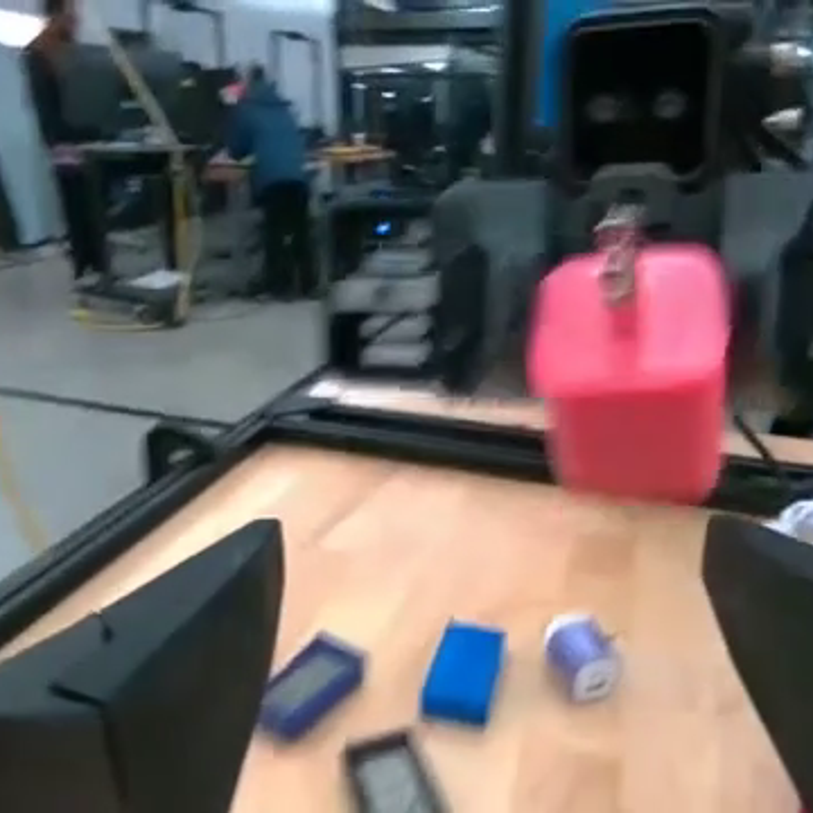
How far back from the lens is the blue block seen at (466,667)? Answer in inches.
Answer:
15.3 in
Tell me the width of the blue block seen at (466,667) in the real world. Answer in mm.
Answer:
36 mm
